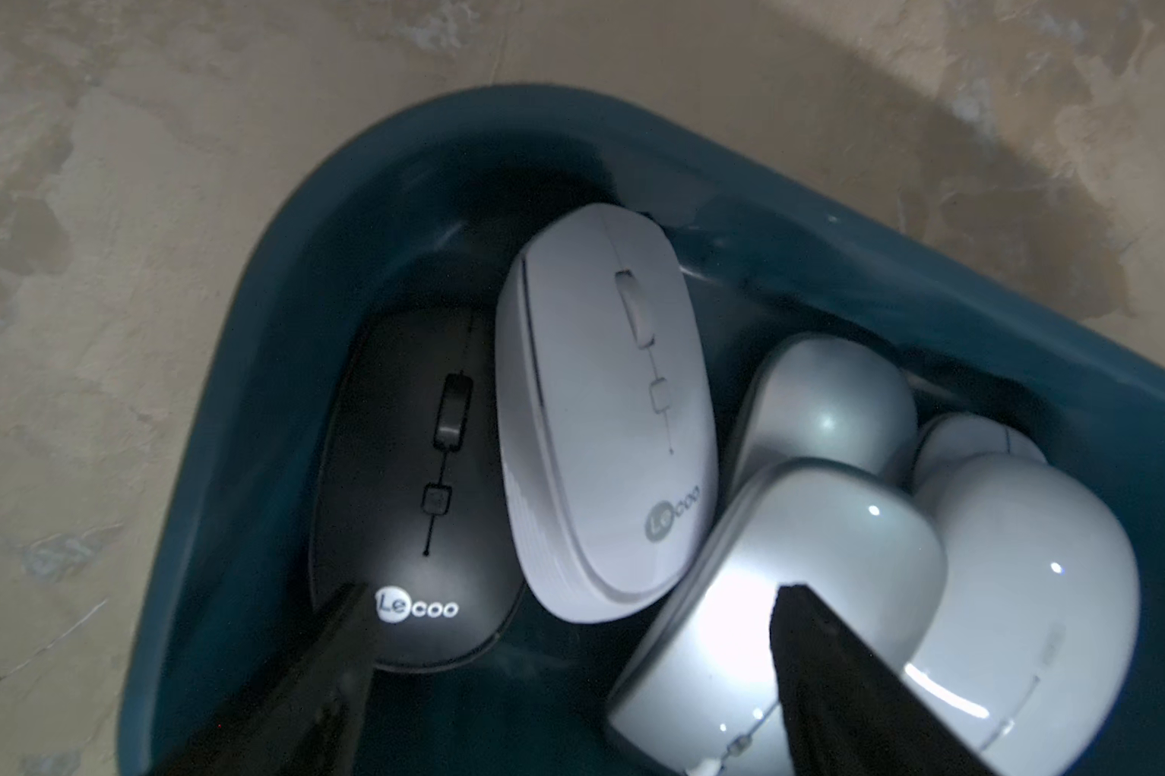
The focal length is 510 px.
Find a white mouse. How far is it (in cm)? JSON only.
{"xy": [606, 422], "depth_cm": 10.7}
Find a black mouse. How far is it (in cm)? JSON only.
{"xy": [409, 530], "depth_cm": 12.1}
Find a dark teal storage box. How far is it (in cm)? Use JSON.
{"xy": [479, 733], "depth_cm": 14.9}
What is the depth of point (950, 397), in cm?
16.4
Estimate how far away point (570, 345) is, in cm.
10.5
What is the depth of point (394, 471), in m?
0.121
